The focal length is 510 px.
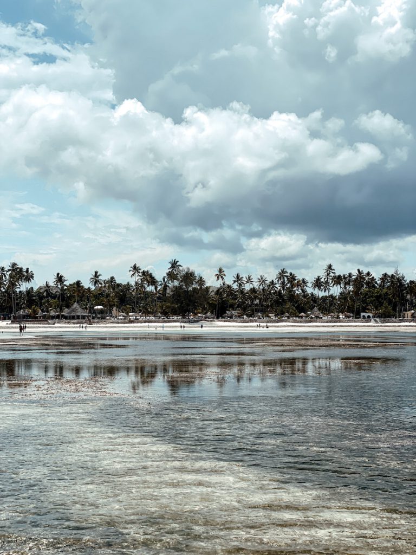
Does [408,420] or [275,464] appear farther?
[408,420]

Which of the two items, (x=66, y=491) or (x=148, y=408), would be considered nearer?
(x=66, y=491)

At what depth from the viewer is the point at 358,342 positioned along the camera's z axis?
64312 millimetres

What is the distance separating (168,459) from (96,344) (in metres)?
51.2

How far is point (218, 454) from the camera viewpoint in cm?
1235

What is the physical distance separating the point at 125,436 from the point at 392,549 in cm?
843

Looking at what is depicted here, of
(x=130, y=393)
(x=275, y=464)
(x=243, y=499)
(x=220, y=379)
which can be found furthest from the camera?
(x=220, y=379)

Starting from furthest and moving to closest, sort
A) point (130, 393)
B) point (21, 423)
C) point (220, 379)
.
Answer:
point (220, 379)
point (130, 393)
point (21, 423)

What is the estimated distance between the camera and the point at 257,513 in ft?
28.6

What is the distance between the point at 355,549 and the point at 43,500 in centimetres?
549

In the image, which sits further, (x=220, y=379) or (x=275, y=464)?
(x=220, y=379)

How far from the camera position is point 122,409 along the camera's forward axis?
18234 millimetres

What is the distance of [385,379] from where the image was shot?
26250mm

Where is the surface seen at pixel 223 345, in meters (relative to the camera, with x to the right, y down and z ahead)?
(1.78, 7.85, 59.19)

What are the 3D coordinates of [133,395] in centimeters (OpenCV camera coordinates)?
(-309, 491, 2125)

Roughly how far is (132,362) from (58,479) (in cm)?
2592

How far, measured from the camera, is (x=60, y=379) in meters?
27.0

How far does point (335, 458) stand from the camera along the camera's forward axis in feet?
39.4

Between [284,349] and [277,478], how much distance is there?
4077cm

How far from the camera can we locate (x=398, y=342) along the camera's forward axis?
64.8m

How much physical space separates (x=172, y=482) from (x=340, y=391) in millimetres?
13922

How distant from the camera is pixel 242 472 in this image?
1091 centimetres

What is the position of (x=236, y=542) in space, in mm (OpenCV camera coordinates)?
(428, 3910, 7574)
